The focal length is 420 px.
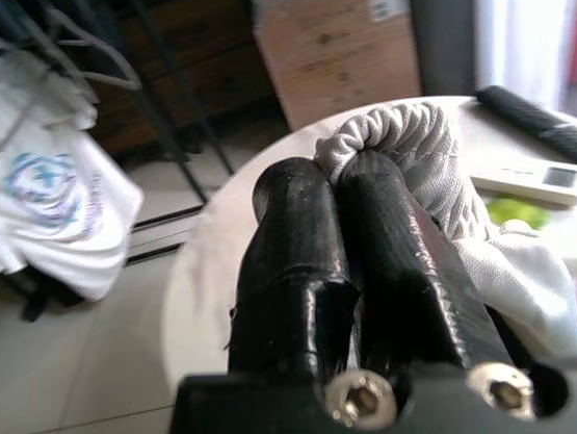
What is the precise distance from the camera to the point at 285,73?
3.790ft

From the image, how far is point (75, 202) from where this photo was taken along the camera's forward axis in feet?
3.343

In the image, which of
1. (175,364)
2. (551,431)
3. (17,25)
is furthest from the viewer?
(17,25)

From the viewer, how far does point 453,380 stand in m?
0.066

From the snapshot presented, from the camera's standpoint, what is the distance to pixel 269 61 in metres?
1.129

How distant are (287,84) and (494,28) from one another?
53.7 cm

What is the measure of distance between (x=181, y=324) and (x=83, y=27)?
60.2cm

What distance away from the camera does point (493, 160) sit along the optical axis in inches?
17.29

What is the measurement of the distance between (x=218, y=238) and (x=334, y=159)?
45.7cm

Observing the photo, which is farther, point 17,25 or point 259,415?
point 17,25

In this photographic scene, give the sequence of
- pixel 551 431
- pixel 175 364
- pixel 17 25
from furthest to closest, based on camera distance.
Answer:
pixel 17 25 → pixel 175 364 → pixel 551 431

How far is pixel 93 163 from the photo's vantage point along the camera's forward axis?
1.086 metres

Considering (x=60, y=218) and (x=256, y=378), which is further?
(x=60, y=218)

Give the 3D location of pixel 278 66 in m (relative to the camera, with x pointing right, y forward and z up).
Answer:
(-0.029, 1.139, 0.413)

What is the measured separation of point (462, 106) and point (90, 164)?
35.96 inches

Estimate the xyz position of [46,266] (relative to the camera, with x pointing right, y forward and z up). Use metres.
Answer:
(-0.557, 0.959, -0.115)

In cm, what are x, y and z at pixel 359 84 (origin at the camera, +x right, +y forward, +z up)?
(20.2, 118.9, 37.8)

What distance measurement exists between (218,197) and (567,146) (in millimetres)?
428

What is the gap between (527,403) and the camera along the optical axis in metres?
0.066

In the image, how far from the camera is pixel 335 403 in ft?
0.219

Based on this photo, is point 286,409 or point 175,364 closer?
point 286,409

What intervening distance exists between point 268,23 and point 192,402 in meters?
1.113

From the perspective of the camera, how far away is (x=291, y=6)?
1023mm
